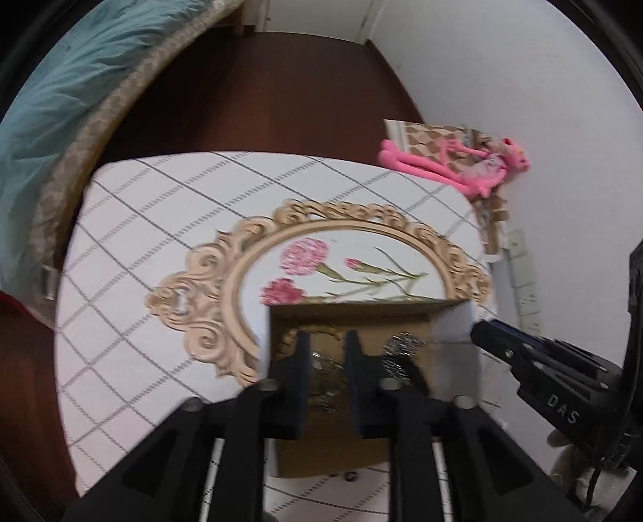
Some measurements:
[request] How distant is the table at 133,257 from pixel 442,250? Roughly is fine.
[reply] 37 cm
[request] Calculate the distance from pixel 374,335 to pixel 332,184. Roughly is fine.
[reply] 18 cm
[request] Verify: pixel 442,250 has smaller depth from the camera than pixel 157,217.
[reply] no
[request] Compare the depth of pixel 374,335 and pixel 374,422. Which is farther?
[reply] pixel 374,335
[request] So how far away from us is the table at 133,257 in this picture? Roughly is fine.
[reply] 20 cm
